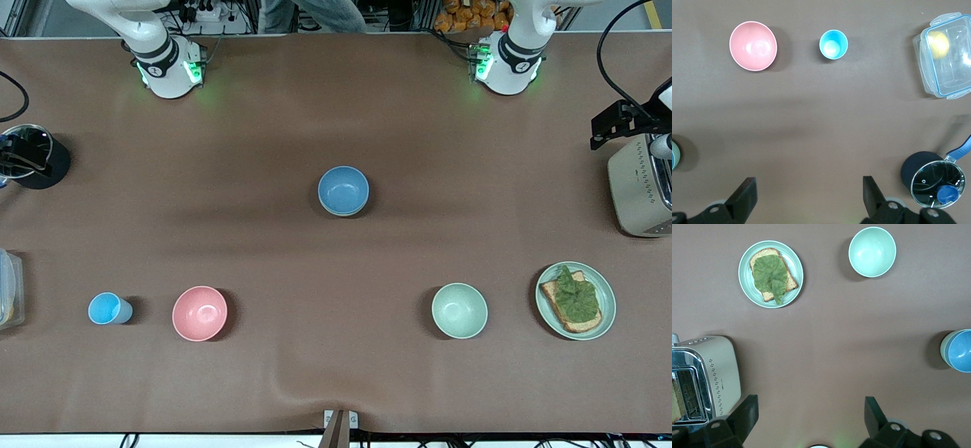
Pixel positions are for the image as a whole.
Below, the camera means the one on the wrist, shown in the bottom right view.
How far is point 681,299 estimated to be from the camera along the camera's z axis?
59.0cm

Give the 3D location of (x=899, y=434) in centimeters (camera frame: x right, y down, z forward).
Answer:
(4.2, 5.3, 9.8)

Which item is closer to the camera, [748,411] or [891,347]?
[748,411]

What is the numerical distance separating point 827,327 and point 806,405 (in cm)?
30.2

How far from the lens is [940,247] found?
0.556 meters

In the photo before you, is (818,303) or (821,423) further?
(821,423)

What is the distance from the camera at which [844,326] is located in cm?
60.7

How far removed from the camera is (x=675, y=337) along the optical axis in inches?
18.93

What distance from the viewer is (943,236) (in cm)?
55.1

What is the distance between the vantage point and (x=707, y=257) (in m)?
0.563

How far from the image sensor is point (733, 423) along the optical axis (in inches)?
4.50

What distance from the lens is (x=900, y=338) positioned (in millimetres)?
616

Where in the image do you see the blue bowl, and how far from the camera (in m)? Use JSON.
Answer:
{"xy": [960, 351], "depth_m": 0.603}

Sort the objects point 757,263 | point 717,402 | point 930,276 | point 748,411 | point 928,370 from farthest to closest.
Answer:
point 928,370 > point 930,276 > point 757,263 > point 717,402 > point 748,411

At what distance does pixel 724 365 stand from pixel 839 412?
0.431 metres

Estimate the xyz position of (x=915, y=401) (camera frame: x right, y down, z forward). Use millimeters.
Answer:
(340, 237, 663)

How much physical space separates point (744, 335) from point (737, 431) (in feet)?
1.793

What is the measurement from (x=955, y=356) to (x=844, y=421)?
454 mm
